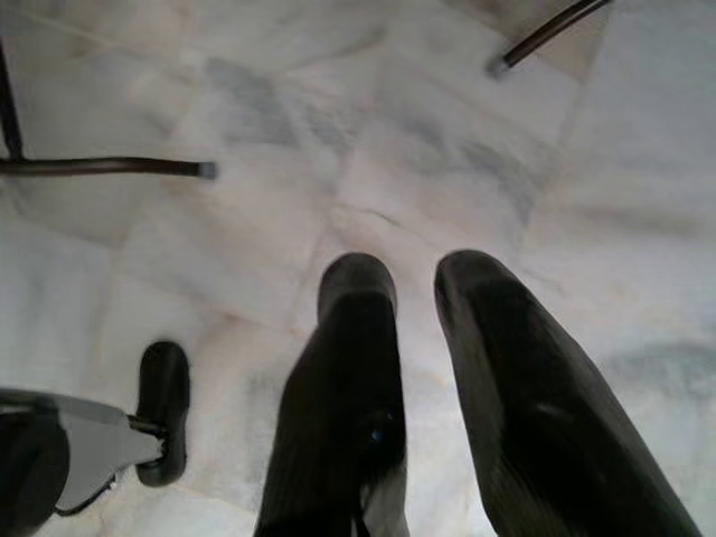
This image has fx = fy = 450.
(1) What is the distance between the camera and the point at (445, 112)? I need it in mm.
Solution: The point at (445, 112) has a depth from the camera of 680 millimeters.
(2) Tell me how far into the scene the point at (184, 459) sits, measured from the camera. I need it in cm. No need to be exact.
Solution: The point at (184, 459) has a depth from the camera of 63 centimeters.
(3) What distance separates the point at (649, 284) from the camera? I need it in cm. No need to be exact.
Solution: The estimated depth of the point at (649, 284) from the camera is 66 centimeters.
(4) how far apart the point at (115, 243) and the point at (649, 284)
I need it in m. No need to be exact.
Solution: The direct distance between the point at (115, 243) and the point at (649, 284) works out to 0.78 meters.
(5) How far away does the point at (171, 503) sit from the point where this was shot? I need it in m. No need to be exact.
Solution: The camera is separated from the point at (171, 503) by 0.63 meters.
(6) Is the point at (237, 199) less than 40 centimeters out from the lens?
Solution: No.
